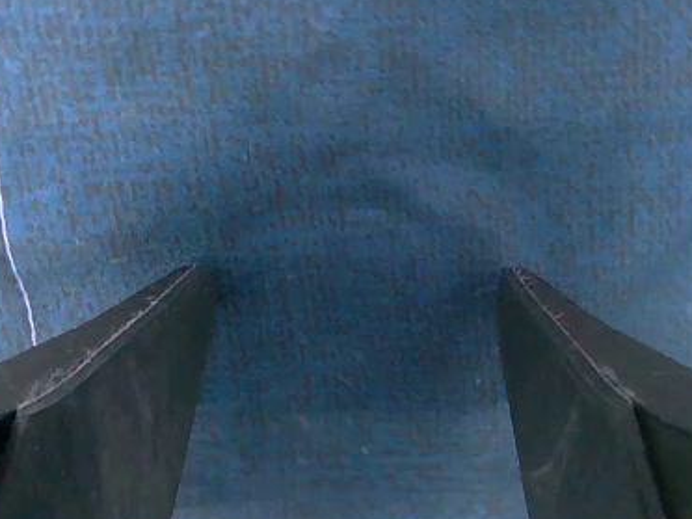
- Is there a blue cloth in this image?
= Yep.
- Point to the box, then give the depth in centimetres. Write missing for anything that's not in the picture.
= missing
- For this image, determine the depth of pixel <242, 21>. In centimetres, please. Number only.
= 13.2
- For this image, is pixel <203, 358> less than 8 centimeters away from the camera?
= Nope.
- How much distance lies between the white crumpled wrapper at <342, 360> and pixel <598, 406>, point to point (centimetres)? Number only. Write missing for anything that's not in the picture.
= missing
